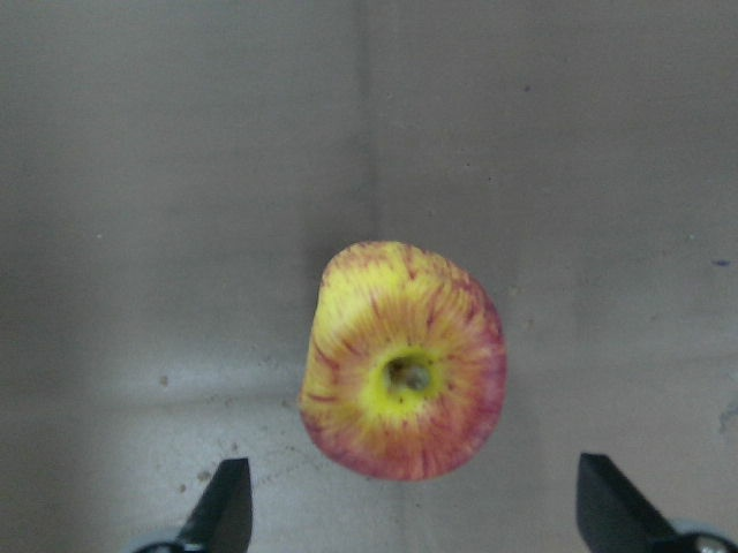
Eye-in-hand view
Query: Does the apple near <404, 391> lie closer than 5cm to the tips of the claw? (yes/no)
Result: Yes.
